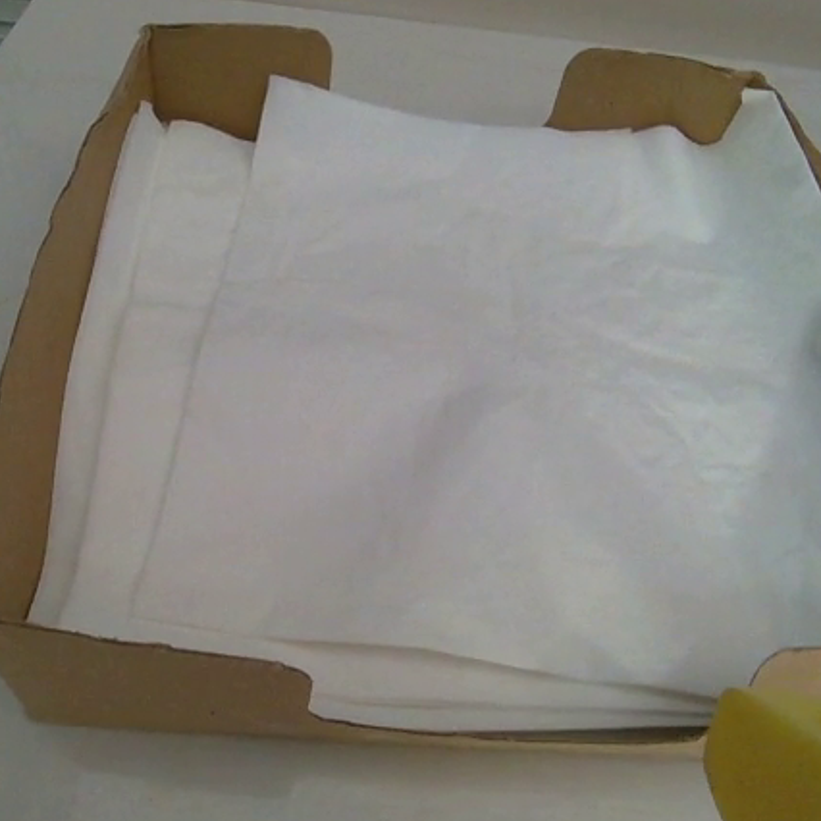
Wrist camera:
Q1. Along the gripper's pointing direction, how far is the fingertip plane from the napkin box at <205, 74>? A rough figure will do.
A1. ~22cm

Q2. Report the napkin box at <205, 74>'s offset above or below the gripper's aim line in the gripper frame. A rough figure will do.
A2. up by 8cm

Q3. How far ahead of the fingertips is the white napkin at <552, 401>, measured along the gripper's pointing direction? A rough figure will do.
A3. ~12cm

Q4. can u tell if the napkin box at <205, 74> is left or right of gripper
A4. left

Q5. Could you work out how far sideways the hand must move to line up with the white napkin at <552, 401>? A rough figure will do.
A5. right by 6cm

